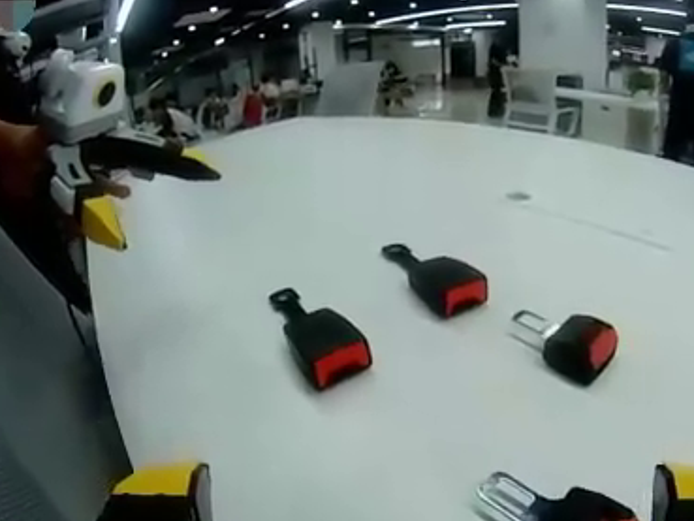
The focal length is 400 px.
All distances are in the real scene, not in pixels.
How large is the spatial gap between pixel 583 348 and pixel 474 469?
0.385 ft

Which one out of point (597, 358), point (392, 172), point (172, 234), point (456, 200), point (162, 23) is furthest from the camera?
point (162, 23)

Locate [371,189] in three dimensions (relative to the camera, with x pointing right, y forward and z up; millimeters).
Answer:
(43, 725, 132)

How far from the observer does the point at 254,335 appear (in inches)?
14.42

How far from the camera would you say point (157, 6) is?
15.870 feet

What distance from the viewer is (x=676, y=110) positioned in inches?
73.31

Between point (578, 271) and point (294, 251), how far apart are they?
0.351m

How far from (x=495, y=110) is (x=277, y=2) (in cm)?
406.9

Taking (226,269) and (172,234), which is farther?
(172,234)

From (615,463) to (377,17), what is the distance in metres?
7.007

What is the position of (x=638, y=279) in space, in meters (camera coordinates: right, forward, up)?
(0.310, 0.346, -0.014)

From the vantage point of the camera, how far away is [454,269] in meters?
0.363

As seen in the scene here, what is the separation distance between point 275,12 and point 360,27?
143.6 centimetres

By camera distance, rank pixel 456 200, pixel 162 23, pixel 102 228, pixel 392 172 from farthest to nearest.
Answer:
pixel 162 23, pixel 392 172, pixel 456 200, pixel 102 228

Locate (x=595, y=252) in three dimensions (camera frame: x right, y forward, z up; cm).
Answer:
(29.4, 41.1, 1.5)

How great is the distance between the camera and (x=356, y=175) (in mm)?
828

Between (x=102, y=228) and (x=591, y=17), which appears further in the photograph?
(x=591, y=17)

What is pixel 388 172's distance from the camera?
824 millimetres

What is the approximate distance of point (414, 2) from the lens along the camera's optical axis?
5450 millimetres

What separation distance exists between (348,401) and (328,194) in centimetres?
50.6

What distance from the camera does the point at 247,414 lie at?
277 mm

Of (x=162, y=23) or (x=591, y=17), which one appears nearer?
(x=591, y=17)

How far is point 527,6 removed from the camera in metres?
4.191
